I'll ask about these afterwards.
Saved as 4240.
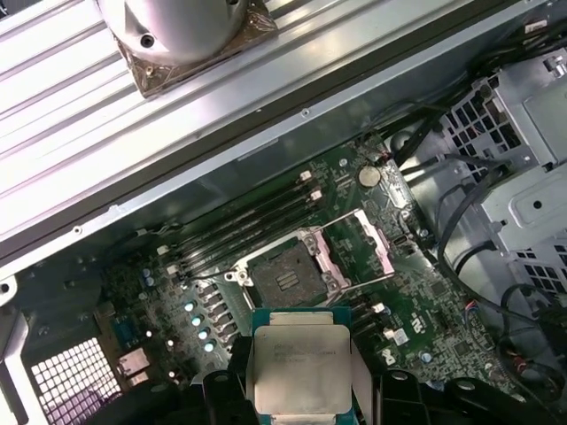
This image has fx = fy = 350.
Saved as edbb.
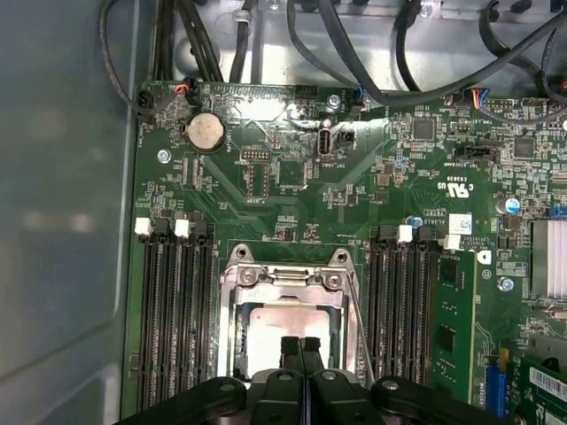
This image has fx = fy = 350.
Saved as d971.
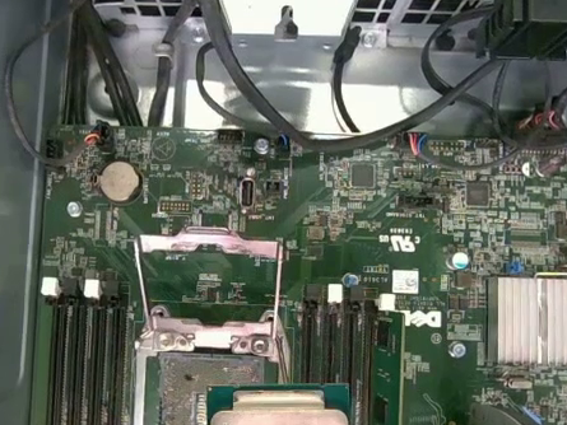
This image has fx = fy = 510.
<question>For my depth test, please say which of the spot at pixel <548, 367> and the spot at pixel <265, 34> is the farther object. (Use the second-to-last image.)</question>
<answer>the spot at pixel <265, 34></answer>
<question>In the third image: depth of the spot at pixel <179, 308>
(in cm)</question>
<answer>24.7 cm</answer>
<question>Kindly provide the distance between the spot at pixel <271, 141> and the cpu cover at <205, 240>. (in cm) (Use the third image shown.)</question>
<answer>6.1 cm</answer>
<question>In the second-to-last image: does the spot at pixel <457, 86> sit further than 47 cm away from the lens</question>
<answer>no</answer>
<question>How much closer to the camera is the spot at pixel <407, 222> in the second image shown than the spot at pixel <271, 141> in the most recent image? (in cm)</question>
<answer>6.6 cm</answer>
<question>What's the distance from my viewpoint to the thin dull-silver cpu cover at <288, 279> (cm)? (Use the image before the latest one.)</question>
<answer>18.9 cm</answer>
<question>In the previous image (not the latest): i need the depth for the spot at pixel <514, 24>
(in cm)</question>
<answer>21.6 cm</answer>
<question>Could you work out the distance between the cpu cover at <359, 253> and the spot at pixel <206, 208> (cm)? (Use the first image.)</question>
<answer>15.0 cm</answer>
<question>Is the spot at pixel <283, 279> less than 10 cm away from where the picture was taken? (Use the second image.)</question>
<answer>no</answer>
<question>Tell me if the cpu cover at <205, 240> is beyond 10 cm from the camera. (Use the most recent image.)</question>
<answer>yes</answer>
